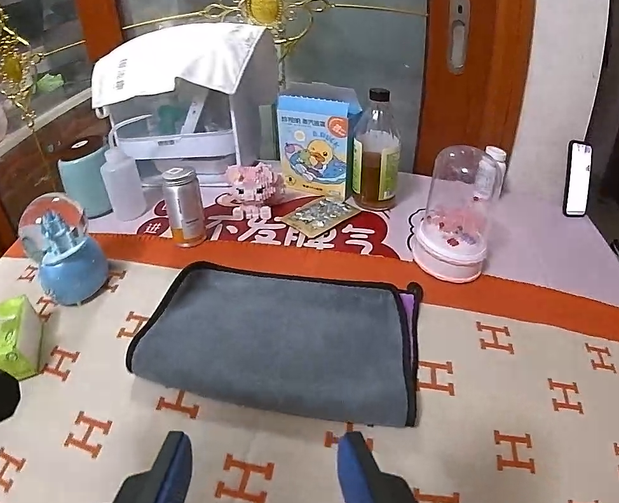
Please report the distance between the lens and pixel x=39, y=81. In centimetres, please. ~78.0 cm
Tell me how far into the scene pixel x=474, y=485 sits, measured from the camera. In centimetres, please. ~28.8 cm
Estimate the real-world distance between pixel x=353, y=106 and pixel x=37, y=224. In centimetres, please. ~48.6 cm
